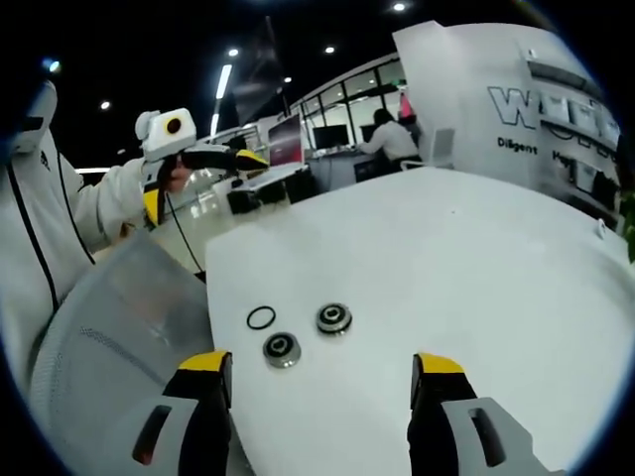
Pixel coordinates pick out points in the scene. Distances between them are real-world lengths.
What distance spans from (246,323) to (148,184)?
0.229m

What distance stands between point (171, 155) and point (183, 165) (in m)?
0.027

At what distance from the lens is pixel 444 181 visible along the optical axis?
0.712 metres

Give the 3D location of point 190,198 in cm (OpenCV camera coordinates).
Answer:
(-338.6, -143.3, 462.3)

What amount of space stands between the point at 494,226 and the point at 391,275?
31.6 cm

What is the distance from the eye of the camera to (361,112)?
3440mm

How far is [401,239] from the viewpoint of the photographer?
39.4 cm

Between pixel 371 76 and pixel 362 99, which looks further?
pixel 362 99

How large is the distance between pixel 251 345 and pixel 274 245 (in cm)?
27.6

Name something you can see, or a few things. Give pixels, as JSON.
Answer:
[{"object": "loose black rubber ring", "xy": [261, 317]}]

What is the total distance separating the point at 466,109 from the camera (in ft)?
4.514

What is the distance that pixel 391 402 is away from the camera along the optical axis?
149 mm

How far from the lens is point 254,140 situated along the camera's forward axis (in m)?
4.636

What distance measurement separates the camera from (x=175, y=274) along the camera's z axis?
0.334 m

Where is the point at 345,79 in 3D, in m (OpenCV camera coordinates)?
(0.527, -3.540, 3.157)

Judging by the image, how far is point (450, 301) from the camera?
234 mm

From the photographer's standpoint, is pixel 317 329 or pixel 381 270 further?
pixel 381 270

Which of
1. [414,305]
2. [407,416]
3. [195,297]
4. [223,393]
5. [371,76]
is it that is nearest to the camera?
[223,393]
